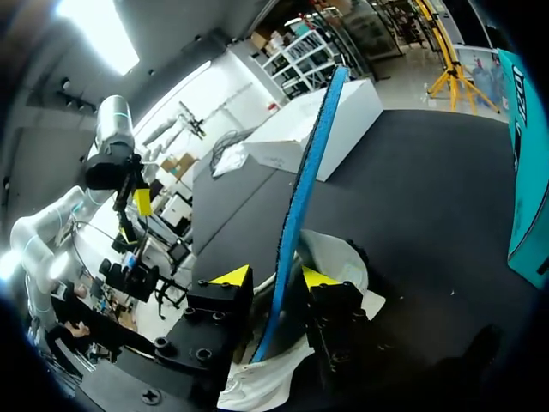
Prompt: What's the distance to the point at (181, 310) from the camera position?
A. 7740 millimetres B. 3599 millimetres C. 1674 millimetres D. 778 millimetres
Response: C.

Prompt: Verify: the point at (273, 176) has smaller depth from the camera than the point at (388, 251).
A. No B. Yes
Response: A.

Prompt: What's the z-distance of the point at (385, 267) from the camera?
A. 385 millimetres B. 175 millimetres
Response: B.

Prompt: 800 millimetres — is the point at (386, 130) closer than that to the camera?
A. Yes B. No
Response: A.

